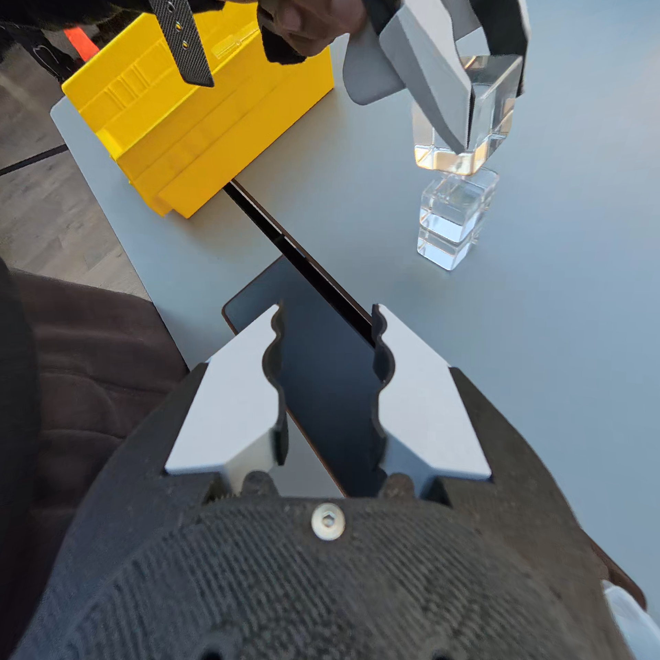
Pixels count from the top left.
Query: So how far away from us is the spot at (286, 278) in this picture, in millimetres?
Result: About 300 millimetres
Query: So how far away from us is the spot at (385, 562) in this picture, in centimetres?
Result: About 4.5 centimetres
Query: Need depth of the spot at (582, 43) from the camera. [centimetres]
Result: About 29.1 centimetres
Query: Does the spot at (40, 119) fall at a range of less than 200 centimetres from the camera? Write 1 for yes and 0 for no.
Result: 0
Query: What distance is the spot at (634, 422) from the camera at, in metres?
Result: About 0.189 metres
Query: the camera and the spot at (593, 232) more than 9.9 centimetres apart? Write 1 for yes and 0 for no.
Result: 1
